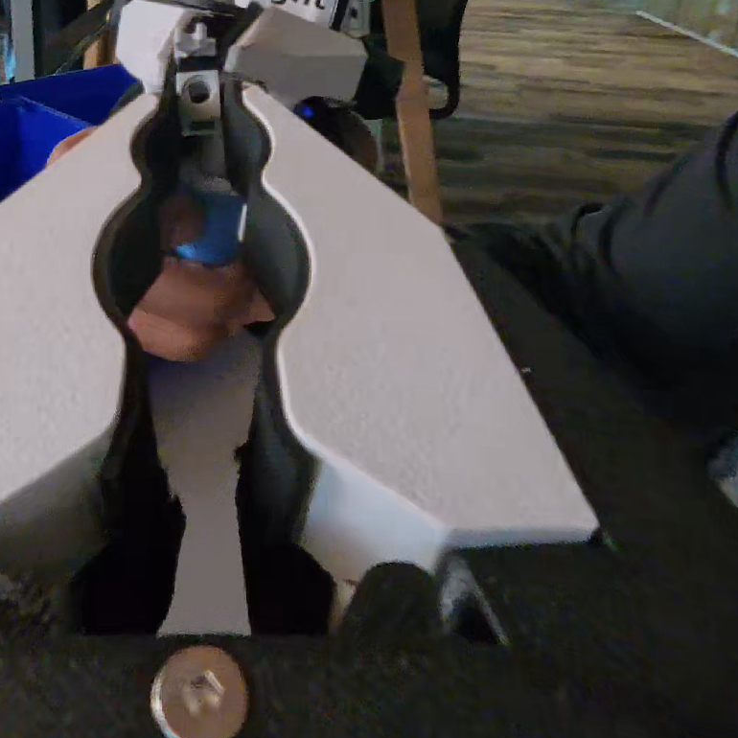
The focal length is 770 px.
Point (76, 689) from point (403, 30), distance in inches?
76.9 inches
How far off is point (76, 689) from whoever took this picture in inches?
2.1 inches
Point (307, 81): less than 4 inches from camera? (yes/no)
No
